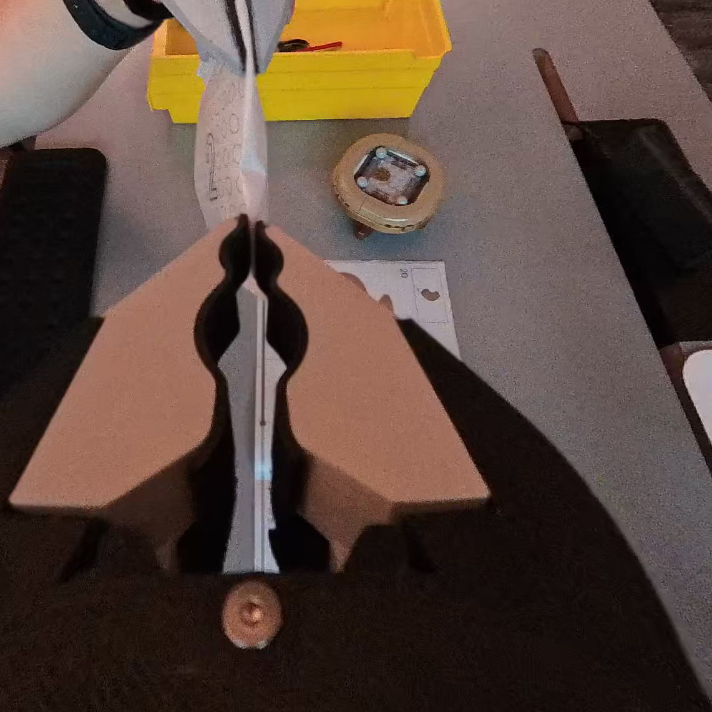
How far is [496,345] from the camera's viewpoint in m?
0.477

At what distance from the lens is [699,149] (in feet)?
1.922

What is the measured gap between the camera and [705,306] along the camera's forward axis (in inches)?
20.62

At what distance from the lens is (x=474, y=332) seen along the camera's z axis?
0.477m

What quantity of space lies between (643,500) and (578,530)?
43.4 cm

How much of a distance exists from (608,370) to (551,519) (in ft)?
1.489

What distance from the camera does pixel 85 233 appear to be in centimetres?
41.5

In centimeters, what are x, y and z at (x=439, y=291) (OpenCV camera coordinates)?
(7.2, -6.7, 48.3)

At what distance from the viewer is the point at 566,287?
507 mm

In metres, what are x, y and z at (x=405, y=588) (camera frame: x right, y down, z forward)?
(0.004, 0.023, 0.059)

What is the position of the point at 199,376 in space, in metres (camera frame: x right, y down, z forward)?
(-0.026, 0.002, 0.081)

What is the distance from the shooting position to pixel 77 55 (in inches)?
9.98

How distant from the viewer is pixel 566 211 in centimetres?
53.4

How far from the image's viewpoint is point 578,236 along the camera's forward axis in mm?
526
